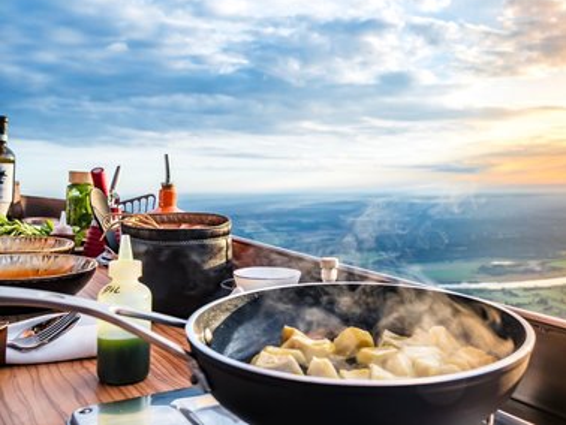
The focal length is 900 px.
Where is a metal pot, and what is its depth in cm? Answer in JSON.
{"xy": [183, 259], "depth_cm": 131.9}
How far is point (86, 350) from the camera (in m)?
1.196
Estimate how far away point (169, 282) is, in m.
1.319
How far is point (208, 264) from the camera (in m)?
1.342
